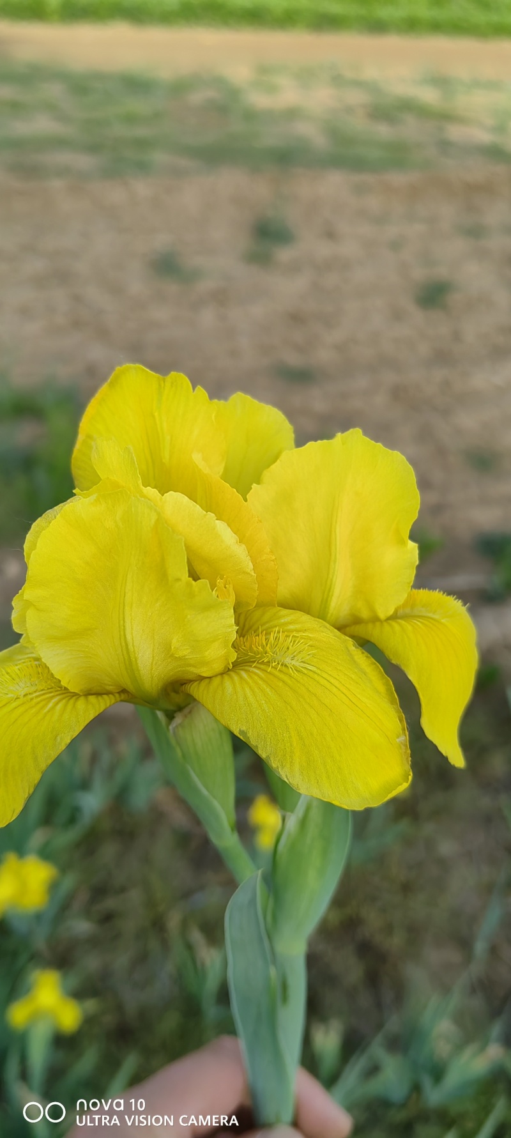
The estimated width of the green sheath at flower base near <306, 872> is 15 millimetres.
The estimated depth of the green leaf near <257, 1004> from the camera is 264 millimetres.
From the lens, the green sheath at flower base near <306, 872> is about 251 millimetres away.
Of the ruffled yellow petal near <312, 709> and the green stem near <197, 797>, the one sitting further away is the green stem.
